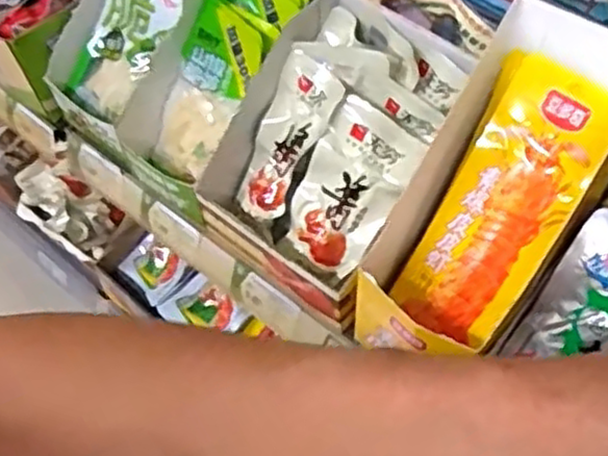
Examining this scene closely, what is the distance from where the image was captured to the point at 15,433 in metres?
0.32

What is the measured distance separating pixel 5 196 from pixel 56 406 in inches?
26.92

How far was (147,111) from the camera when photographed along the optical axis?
2.075ft

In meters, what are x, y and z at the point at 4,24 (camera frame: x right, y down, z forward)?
(-0.276, -0.188, 0.711)

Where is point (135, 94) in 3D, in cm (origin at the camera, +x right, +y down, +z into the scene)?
(-13.8, -11.0, 62.9)

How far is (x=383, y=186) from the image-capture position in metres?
0.54

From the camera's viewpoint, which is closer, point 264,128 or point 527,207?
point 527,207

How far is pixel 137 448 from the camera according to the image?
321 millimetres

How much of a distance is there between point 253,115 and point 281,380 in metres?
0.30

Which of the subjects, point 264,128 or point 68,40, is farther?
point 68,40

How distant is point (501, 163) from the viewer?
1.557 ft

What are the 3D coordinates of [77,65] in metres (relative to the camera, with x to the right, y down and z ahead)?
(-0.200, -0.144, 0.681)

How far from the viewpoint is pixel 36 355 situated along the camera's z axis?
1.065 ft

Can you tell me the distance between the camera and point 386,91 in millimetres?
556

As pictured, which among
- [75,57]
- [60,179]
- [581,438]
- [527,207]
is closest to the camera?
[581,438]

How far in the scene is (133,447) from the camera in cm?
32.2

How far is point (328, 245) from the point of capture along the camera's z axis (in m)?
0.56

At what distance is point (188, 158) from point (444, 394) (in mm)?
386

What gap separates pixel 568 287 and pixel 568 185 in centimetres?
6.2

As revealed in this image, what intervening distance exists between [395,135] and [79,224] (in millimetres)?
438

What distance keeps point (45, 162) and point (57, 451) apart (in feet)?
2.09

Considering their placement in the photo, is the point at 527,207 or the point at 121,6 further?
the point at 121,6

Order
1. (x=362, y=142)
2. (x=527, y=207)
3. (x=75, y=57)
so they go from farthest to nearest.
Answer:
1. (x=75, y=57)
2. (x=362, y=142)
3. (x=527, y=207)
